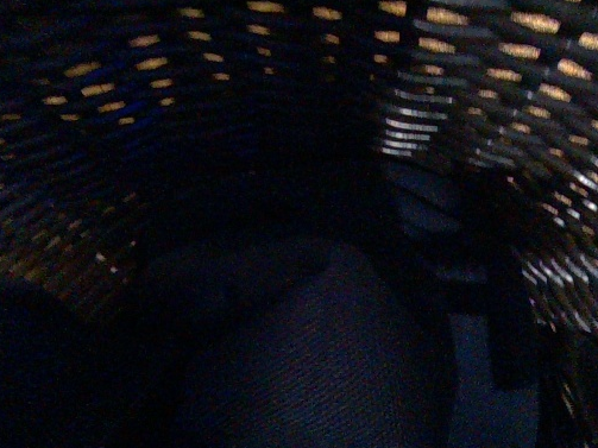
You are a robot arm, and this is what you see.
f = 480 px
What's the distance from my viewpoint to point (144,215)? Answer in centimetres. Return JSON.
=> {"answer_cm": 20.4}
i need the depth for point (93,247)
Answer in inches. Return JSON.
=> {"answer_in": 8.4}
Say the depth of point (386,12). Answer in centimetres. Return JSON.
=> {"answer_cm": 10.2}
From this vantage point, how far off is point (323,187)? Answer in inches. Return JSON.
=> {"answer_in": 6.1}
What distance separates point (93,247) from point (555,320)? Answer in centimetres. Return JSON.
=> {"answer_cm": 19.6}
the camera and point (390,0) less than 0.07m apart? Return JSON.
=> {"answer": false}
